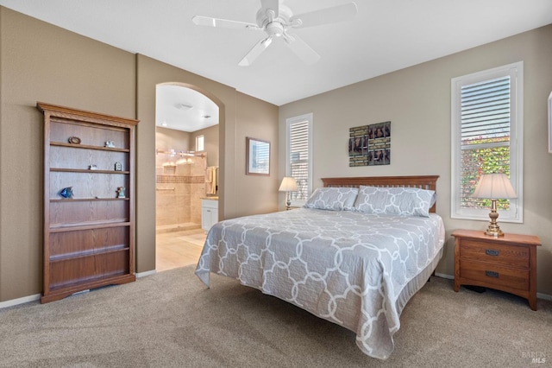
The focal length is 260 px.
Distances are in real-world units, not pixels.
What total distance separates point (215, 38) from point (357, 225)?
8.19ft

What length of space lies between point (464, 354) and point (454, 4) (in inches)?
111

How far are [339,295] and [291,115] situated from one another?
3956 mm

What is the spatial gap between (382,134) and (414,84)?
0.75 meters

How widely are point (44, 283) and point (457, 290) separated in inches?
163

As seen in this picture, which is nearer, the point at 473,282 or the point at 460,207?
the point at 473,282

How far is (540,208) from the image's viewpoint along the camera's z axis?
2648mm

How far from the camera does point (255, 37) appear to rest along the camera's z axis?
288 cm

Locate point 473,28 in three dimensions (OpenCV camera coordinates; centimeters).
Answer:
(206, -161, 269)

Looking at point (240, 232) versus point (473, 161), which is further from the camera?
point (473, 161)

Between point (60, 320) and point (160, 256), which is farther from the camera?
point (160, 256)

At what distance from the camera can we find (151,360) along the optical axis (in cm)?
165

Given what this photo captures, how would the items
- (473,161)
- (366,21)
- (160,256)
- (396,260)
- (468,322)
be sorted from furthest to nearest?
(160,256), (473,161), (366,21), (468,322), (396,260)

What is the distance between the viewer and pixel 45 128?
2477 millimetres

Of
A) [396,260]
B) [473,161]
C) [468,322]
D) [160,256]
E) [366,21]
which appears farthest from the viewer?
[160,256]

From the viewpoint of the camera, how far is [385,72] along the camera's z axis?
373cm

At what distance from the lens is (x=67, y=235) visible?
2744mm

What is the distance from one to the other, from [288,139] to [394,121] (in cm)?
202

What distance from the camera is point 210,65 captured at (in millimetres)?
3508

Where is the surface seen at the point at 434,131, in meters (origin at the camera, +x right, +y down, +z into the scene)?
(2.03, -0.67, 3.33)

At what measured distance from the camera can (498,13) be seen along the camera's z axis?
2.45 meters

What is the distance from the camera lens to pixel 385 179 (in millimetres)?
3742

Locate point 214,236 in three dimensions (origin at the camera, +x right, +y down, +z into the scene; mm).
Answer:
(-627, 531, 2635)
